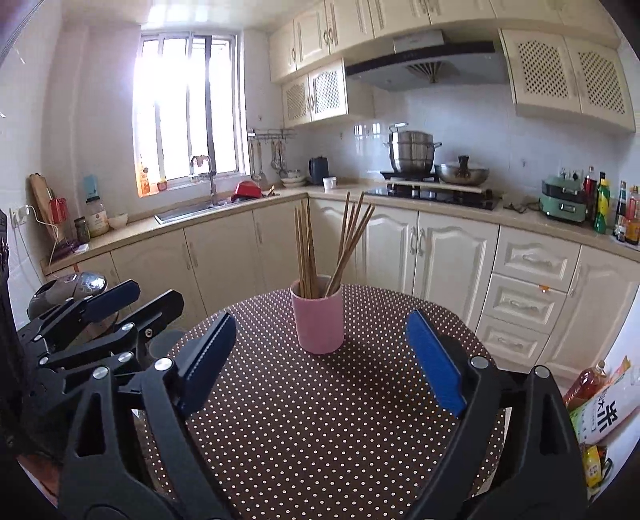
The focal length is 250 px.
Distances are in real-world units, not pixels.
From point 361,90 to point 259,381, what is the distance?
6.173ft

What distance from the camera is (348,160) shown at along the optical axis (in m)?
2.056

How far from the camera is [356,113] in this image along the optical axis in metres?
1.571

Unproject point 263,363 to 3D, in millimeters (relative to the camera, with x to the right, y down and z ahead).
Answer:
(-95, 192, 363)

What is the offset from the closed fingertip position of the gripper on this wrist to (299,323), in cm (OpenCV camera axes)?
(-3.7, 8.5, 24.7)

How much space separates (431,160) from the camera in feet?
4.176

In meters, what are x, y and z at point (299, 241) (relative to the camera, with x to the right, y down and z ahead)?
(-0.037, -0.008, 0.413)

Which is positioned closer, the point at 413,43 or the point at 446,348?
the point at 446,348

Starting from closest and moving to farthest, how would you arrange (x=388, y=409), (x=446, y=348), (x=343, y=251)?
(x=446, y=348), (x=388, y=409), (x=343, y=251)

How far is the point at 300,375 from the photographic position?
338mm

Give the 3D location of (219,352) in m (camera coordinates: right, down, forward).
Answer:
(-0.043, 0.045, 0.091)

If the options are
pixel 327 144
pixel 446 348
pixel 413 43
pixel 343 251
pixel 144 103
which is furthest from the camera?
pixel 327 144

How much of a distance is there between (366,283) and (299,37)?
1947 millimetres

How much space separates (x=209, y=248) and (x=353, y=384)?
117.5 centimetres

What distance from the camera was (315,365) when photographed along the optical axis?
1.173ft

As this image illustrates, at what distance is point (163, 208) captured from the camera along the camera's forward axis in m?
1.494

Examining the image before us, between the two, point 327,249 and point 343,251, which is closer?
point 343,251

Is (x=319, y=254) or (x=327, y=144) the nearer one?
(x=319, y=254)

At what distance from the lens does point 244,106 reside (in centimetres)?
173.1

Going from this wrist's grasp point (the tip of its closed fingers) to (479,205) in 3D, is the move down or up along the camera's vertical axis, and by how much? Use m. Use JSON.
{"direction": "up", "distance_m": 0.228}

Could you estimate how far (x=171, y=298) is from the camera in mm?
130

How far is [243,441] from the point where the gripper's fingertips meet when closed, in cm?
24.7

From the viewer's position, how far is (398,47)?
3.331ft

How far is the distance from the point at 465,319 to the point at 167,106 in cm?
241.6

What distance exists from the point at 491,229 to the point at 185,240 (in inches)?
57.53

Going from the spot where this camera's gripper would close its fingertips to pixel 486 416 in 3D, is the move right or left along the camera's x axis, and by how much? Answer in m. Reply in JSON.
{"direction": "right", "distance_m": 0.045}

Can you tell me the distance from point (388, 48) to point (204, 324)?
1725 millimetres
